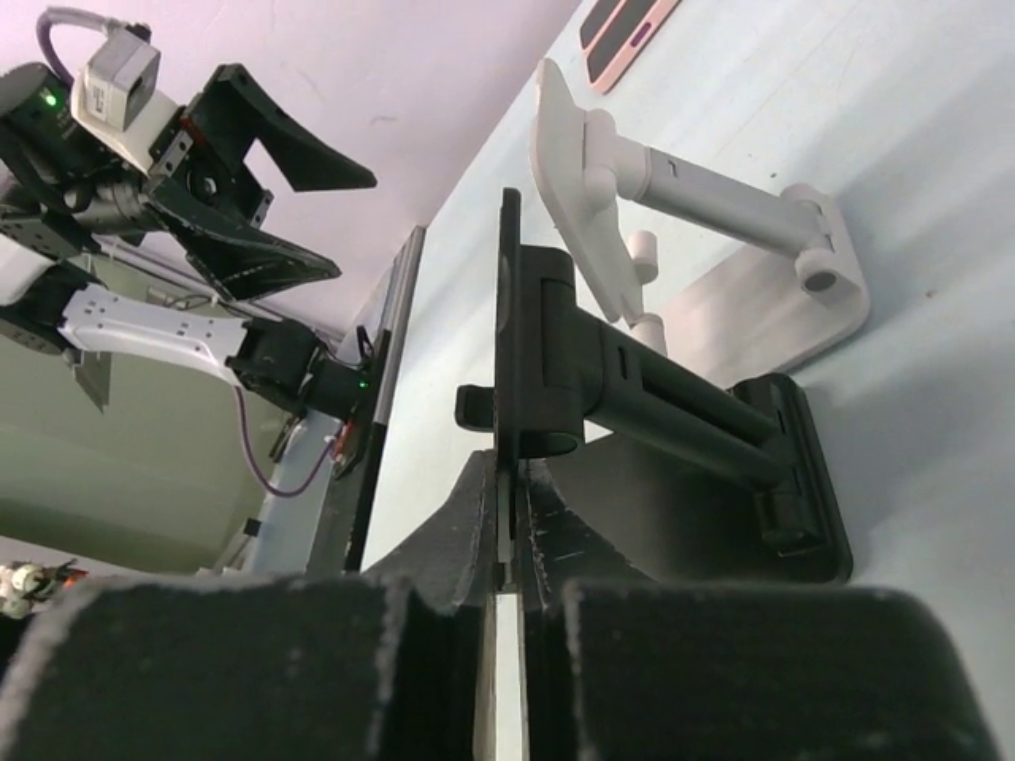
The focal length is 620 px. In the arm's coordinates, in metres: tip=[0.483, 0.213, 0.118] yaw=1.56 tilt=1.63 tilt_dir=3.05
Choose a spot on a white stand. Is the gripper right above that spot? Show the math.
White stand: at (763, 313)
Going straight down, the gripper lands at: (755, 566)
Offset right in the image: about 0.034 m
Offset up in the image: about 0.086 m
Image right, in the arm's axes = (cos(yaw), sin(yaw)) = (cos(1.56), sin(1.56)) = (0.011, 1.000)
Image up, in the arm's axes = (-sin(yaw), cos(yaw)) = (-1.000, 0.011)
Move = offset right * image right + offset up * image up = 0.034 * (0.011, 1.000) + 0.086 * (-1.000, 0.011) = (-0.086, 0.035) m
New position = tip + move = (0.483, 0.213) + (-0.086, 0.035) = (0.397, 0.248) m
Length of the move = sqrt((-0.086)^2 + 0.035^2) = 0.093 m
Lined up (within 0.02 m)? 0.093 >= 0.02, so no
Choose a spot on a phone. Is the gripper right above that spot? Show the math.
Phone: at (619, 27)
Going straight down, the gripper lands at: (755, 566)
Offset right in the image: about 0.028 m (measured parallel to the ground, though from here the point appears left of the landing spot)
Offset up in the image: about 0.437 m
Image right, in the arm's axes = (cos(yaw), sin(yaw)) = (cos(1.56), sin(1.56)) = (0.011, 1.000)
Image up, in the arm's axes = (-sin(yaw), cos(yaw)) = (-1.000, 0.011)
Move = offset right * image right + offset up * image up = 0.028 * (0.011, 1.000) + 0.437 * (-1.000, 0.011) = (-0.437, 0.033) m
New position = tip + move = (0.483, 0.213) + (-0.437, 0.033) = (0.046, 0.246) m
Length of the move = sqrt((-0.437)^2 + 0.033^2) = 0.438 m
Lined up (within 0.02 m)? 0.438 >= 0.02, so no
